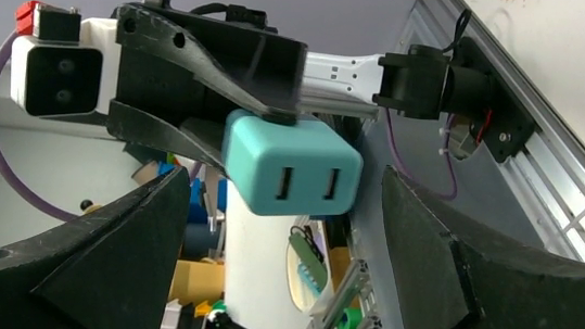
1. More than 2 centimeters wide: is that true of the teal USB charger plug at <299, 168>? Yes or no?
Yes
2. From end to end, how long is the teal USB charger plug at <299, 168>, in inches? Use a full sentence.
Based on the photo, the length of the teal USB charger plug at <299, 168> is estimated at 2.1 inches.
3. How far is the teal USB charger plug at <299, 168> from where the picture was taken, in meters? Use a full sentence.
Along the camera's viewing axis, the teal USB charger plug at <299, 168> is 0.140 meters out.
